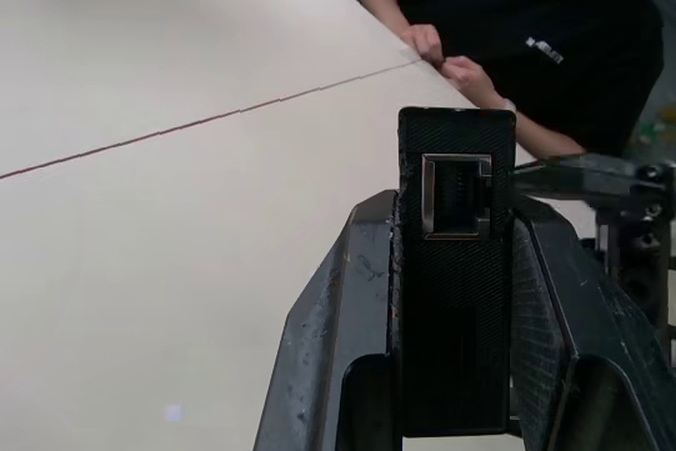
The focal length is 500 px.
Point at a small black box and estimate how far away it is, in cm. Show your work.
Location: (455, 266)
Edge pixels: (448, 434), (454, 108)
Span in the image = √((454 - 448)² + (434 - 108)²) = 326 px
Physical span ≈ 5.9 cm
Distance = focal length · physical span / span in the image = 500 · 5.9 / 326 = 9.0 cm
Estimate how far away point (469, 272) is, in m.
0.086
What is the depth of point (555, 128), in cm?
85.3
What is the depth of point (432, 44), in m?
0.772
